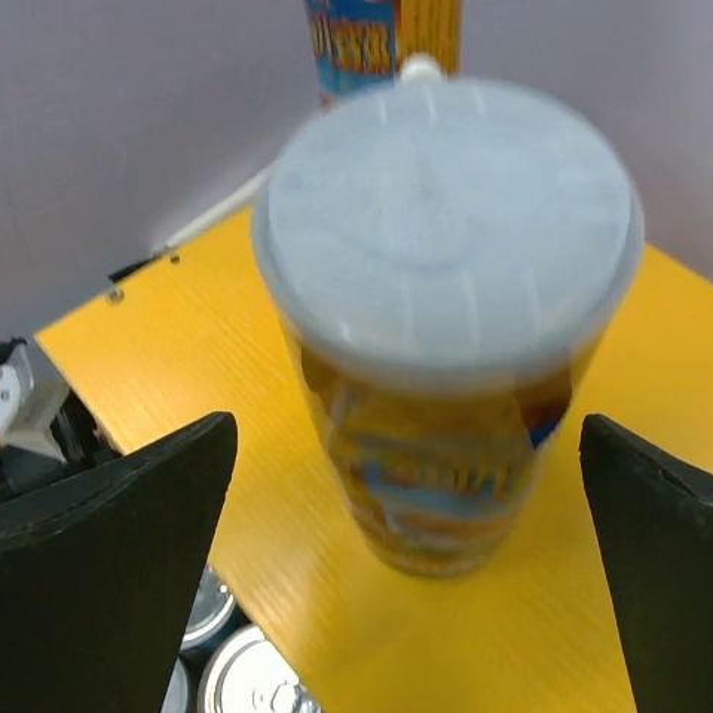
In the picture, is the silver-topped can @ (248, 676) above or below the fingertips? below
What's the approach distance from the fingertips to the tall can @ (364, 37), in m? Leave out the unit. 0.149
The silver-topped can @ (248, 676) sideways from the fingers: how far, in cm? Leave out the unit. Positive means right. -11.8
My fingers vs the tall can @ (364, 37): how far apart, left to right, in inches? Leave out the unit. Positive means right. -0.7
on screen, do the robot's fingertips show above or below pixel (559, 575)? above
